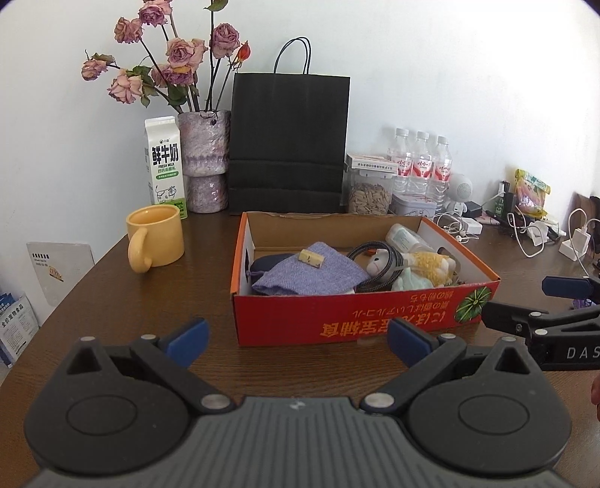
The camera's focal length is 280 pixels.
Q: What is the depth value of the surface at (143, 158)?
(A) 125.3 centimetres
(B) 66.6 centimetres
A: (B)
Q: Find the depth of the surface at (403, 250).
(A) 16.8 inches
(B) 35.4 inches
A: (A)
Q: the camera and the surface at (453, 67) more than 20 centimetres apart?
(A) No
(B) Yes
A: (B)
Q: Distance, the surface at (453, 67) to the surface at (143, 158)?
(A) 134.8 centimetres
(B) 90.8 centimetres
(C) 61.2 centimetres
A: (B)
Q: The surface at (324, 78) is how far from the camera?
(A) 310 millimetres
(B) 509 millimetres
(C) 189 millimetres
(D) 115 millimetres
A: (B)
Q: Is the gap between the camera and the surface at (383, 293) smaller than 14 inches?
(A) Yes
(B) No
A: (A)
